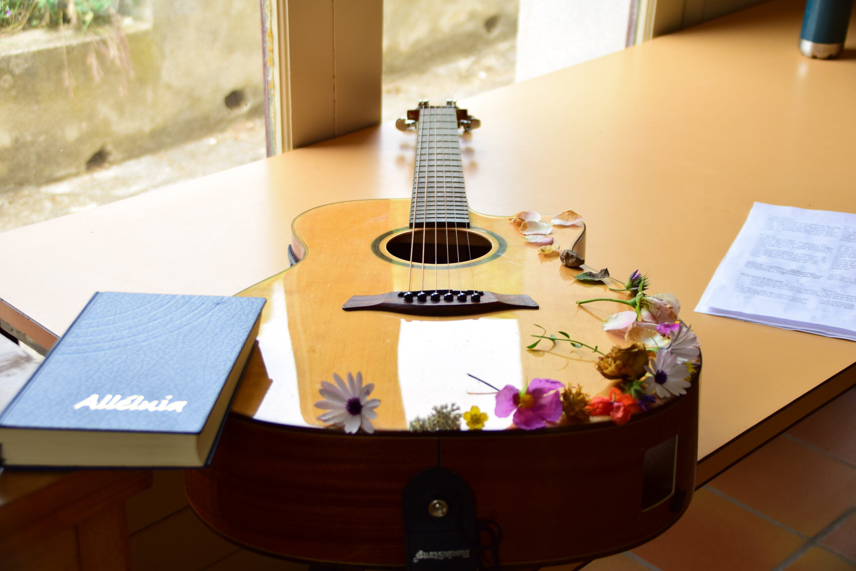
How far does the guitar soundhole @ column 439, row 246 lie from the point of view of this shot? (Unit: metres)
1.107 m.
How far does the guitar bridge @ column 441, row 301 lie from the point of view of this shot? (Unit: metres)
0.945 m.
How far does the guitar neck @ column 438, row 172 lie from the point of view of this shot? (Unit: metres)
1.261 m.
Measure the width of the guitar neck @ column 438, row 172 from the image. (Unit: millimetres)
55 mm.
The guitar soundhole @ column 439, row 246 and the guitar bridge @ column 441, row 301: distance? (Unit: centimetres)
17.1 cm.
